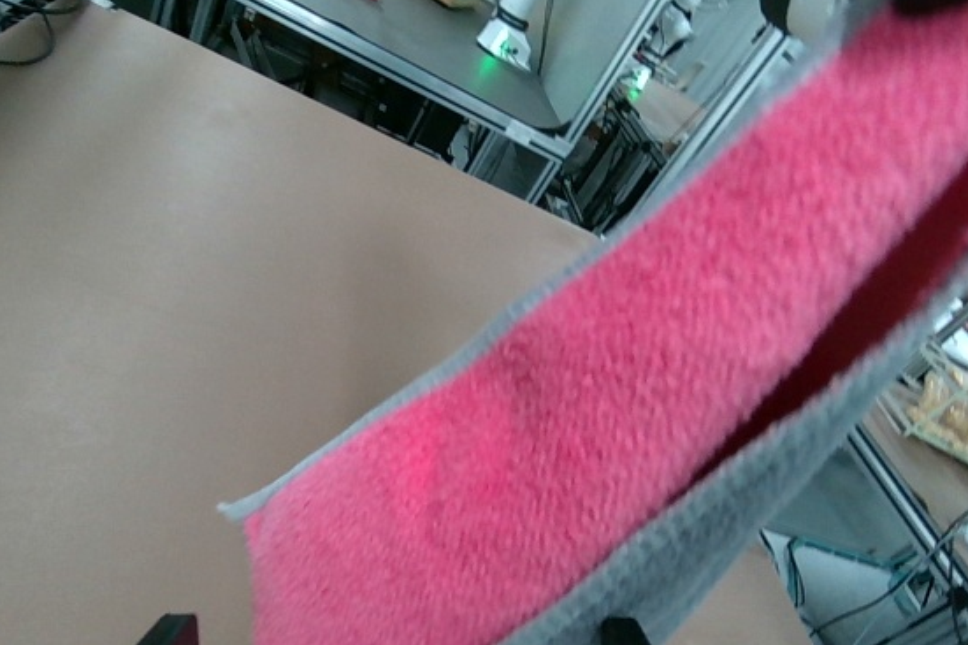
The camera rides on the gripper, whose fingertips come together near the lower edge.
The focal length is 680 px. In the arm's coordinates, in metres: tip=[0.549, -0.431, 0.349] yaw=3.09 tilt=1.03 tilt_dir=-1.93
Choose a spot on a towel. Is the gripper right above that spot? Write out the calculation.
Towel: pixel (575, 475)
Where the gripper would land: (403, 630)
Gap right in the image ≈ 0.008 m
Gap up in the image ≈ 0.002 m
Image right, in the arm's axes = (cos(yaw), sin(yaw)) = (cos(3.09), sin(3.09)) = (-0.999, 0.052)
Image up, in the arm's axes = (-sin(yaw), cos(yaw)) = (-0.052, -0.999)
Move = gap right · image right + gap up · image up = 0.008 · (-0.999, 0.052) + 0.002 · (-0.052, -0.999) = (-0.008, -0.002) m
New position = tip + move = (0.549, -0.431) + (-0.008, -0.002) = (0.541, -0.433) m
Length of the move = √((-0.008)² + (-0.002)²) = 0.008 m
Lined up (within 0.02 m)? 0.008 < 0.02, so yes
